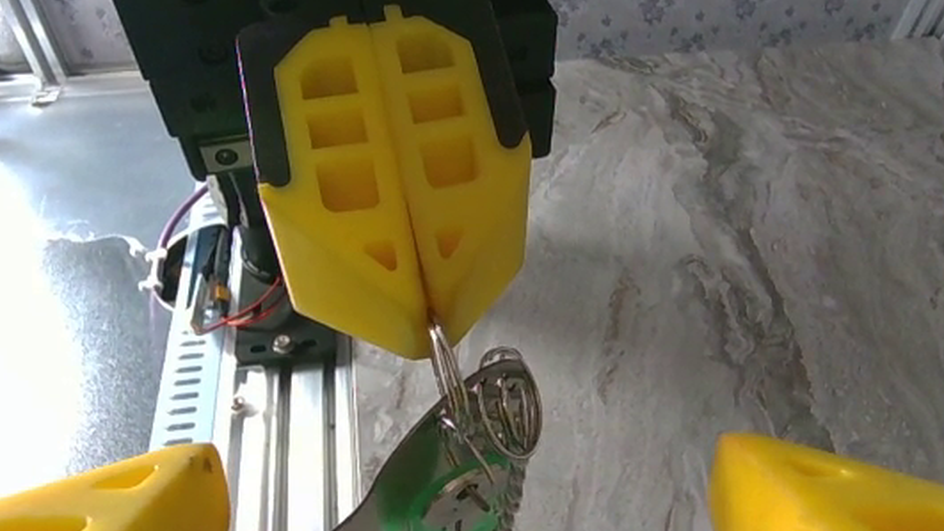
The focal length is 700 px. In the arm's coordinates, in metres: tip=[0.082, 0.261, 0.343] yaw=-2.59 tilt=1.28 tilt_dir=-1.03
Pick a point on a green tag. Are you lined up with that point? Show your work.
Green tag: at (463, 503)
Going straight down, the gripper lands: below the picture
Error right in the picture ~ 0.000 m
Error up in the picture ~ 0.012 m
Picture right, in the arm's axes = (cos(yaw), sin(yaw)) = (cos(-2.59), sin(-2.59)) = (-0.852, -0.524)
Picture up, in the arm's axes = (-sin(yaw), cos(yaw)) = (0.524, -0.852)
Move = error right * picture right + error up * picture up = 0.000 * (-0.852, -0.524) + 0.012 * (0.524, -0.852) = (0.006, -0.010) m
New position = tip + move = (0.082, 0.261) + (0.006, -0.010) = (0.088, 0.251) m
Length of the move = sqrt(0.006**2 + (-0.010)**2) = 0.012 m
Lined up (within 0.02 m)? 0.012 < 0.02, so yes
